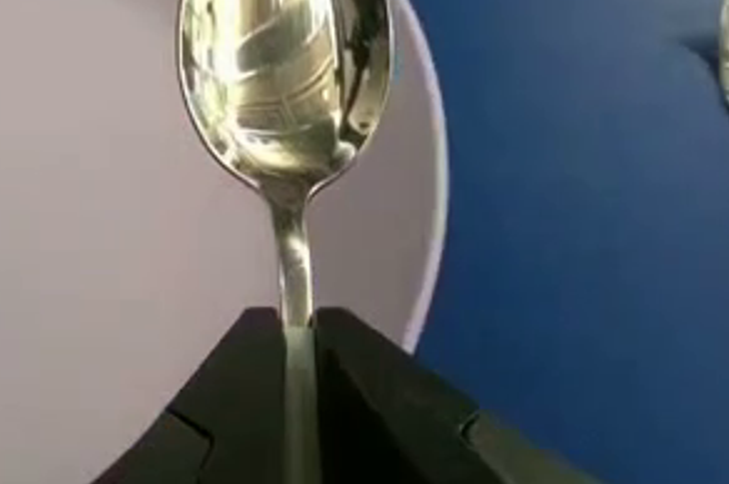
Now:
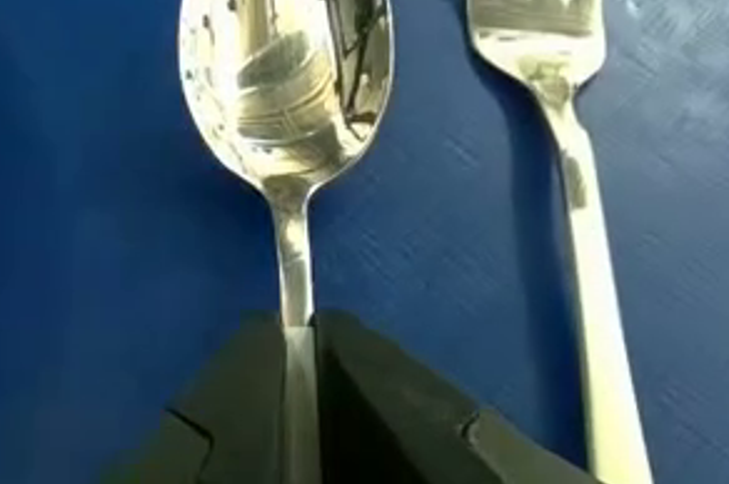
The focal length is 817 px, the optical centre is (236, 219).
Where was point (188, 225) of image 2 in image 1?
[555, 215]
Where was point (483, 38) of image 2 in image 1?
out of view
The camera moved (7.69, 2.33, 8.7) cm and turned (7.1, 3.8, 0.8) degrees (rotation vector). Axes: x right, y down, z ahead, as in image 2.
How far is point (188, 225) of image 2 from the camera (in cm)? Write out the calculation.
In image 1: (555, 215)
Lens distortion: small
Corrected for the turn = (555, 215) rotated by (-7.1, -3.8, -0.8) degrees = (496, 312)
Parallax in x = 496 − 188 = 308 px
Pixels from centre = 496 − 236 = 260 px
Depth = (focal length × move right − pixels from centre × move ahead) / parallax = (817 × 7.69 − 260 × 8.7) / 308 = (6282.73 − 2262) / 308 = 4020.73 / 308 = 13.1 cm
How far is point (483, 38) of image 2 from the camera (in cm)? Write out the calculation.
In image 1: out of view, so can't triangulate
Depth ≈ 14.6 cm
